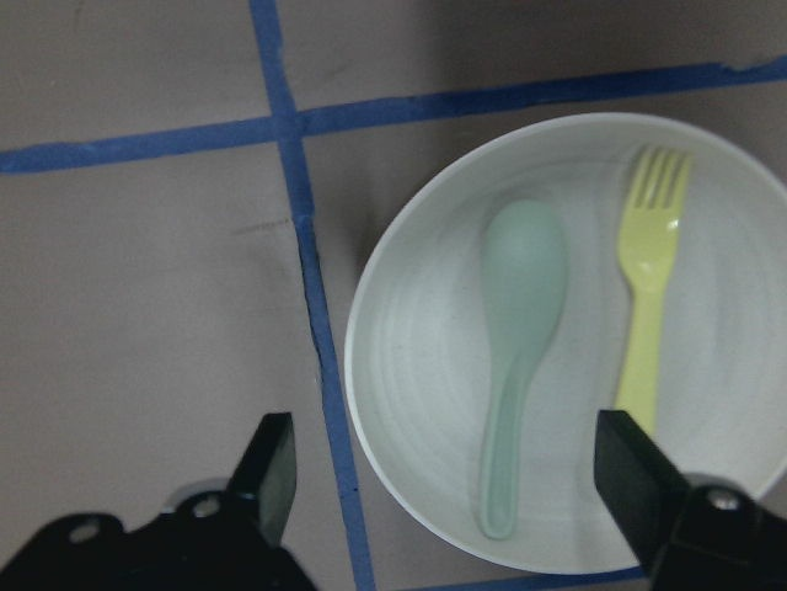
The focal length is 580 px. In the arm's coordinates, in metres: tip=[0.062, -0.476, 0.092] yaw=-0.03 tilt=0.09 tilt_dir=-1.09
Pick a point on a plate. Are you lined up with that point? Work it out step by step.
Plate: at (418, 369)
Spot straight below the gripper: (425, 323)
Error right in the picture ≈ -0.003 m
Error up in the picture ≈ -0.022 m
Picture right, in the arm's axes = (cos(yaw), sin(yaw)) = (cos(-0.03), sin(-0.03)) = (1.000, -0.030)
Picture up, in the arm's axes = (-sin(yaw), cos(yaw)) = (0.030, 1.000)
Move = error right · picture right + error up · picture up = -0.003 · (1.000, -0.030) + (-0.022) · (0.030, 1.000) = (-0.004, -0.022) m
New position = tip + move = (0.062, -0.476) + (-0.004, -0.022) = (0.058, -0.498) m
Distance to move = √((-0.004)² + (-0.022)²) = 0.022 m
Lined up (within 0.02 m)? 0.022 ≥ 0.02, so no
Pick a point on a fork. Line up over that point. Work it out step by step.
Fork: at (646, 307)
Spot straight below the gripper: (425, 323)
Error right in the picture ≈ 0.091 m
Error up in the picture ≈ 0.008 m
Picture right, in the arm's axes = (cos(yaw), sin(yaw)) = (cos(-0.03), sin(-0.03)) = (1.000, -0.030)
Picture up, in the arm's axes = (-sin(yaw), cos(yaw)) = (0.030, 1.000)
Move = error right · picture right + error up · picture up = 0.091 · (1.000, -0.030) + 0.008 · (0.030, 1.000) = (0.091, 0.005) m
New position = tip + move = (0.062, -0.476) + (0.091, 0.005) = (0.153, -0.471) m
Distance to move = √(0.091² + 0.005²) = 0.091 m
Lined up before moving (within 0.02 m)? 0.091 ≥ 0.02, so no
